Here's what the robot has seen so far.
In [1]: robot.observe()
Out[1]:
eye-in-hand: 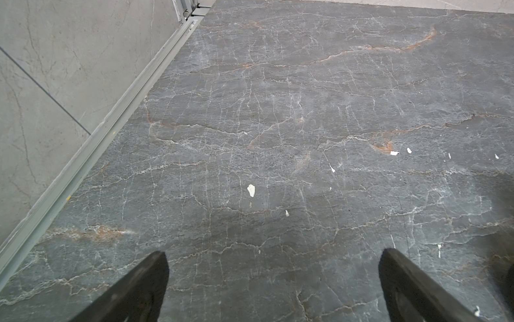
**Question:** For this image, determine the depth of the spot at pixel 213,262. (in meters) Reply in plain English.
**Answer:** I'd say 0.162 meters.

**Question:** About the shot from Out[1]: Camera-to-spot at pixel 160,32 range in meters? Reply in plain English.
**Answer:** Its depth is about 0.351 meters.

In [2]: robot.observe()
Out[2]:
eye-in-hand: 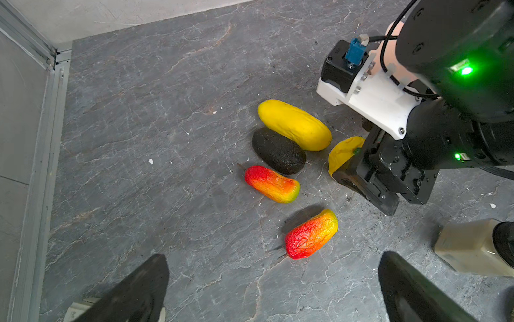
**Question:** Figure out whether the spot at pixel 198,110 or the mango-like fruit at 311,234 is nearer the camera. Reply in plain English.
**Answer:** The mango-like fruit at 311,234, it seems.

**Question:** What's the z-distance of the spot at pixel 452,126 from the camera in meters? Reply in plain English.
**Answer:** Looks like 0.146 meters.

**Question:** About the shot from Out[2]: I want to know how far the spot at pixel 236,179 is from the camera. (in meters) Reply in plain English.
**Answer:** 0.354 meters.

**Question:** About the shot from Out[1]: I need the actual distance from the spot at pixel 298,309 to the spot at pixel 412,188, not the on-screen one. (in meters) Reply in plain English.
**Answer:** ~0.121 meters

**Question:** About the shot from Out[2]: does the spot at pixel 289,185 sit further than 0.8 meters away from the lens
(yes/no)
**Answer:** no

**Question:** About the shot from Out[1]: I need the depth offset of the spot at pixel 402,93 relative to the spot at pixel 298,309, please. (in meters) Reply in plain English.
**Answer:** The spot at pixel 402,93 is 0.082 meters farther back.

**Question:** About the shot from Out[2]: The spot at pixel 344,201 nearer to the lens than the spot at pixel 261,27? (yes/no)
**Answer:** yes

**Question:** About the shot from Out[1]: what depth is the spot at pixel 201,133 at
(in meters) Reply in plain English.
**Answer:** The camera is 0.224 meters from the spot at pixel 201,133.

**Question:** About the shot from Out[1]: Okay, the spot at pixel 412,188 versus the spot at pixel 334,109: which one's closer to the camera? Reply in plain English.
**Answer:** I'd say the spot at pixel 412,188.

